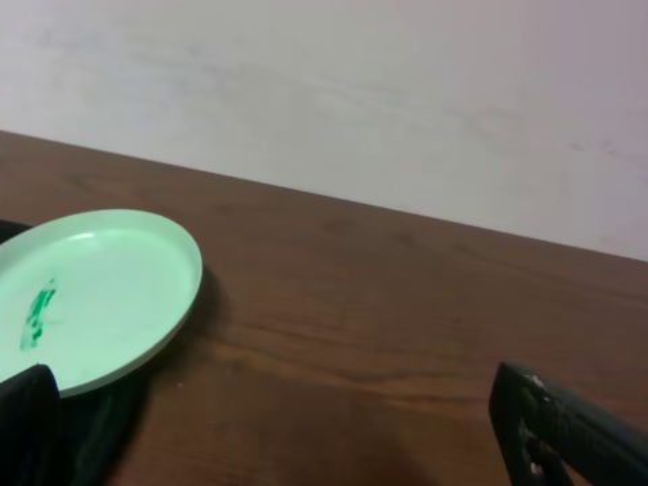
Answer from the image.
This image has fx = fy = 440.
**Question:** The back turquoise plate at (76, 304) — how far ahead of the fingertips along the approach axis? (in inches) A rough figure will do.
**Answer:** Roughly 8 inches

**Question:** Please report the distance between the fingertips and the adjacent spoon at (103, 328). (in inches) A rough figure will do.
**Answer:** No adjacent spoon in this image

